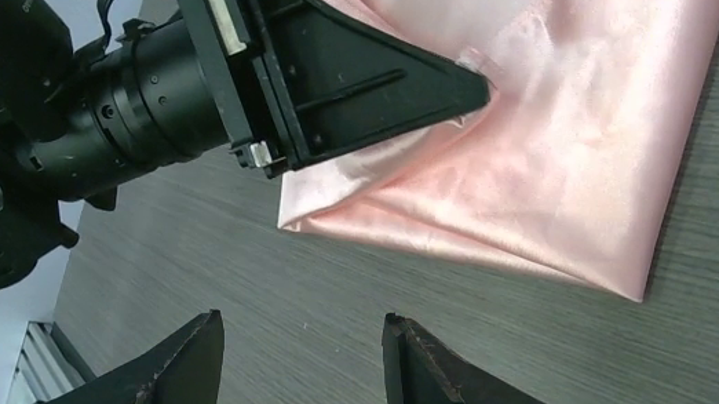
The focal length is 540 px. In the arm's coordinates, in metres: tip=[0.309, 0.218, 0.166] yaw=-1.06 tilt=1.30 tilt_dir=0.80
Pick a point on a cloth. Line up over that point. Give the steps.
Cloth: at (591, 31)
Spot straight below the gripper: (538, 374)
Gap right in the image ≈ 0.051 m
Gap up in the image ≈ 0.157 m
Image right, in the arm's axes = (cos(yaw), sin(yaw)) = (cos(-1.06), sin(-1.06)) = (0.489, -0.872)
Image up, in the arm's axes = (-sin(yaw), cos(yaw)) = (0.872, 0.489)
Move = gap right × image right + gap up × image up = 0.051 × (0.489, -0.872) + 0.157 × (0.872, 0.489) = (0.162, 0.032) m
New position = tip + move = (0.309, 0.218) + (0.162, 0.032) = (0.471, 0.250) m
Distance to move = √(0.162² + 0.032²) = 0.165 m
Lined up before moving (within 0.02 m)? 0.165 ≥ 0.02, so no
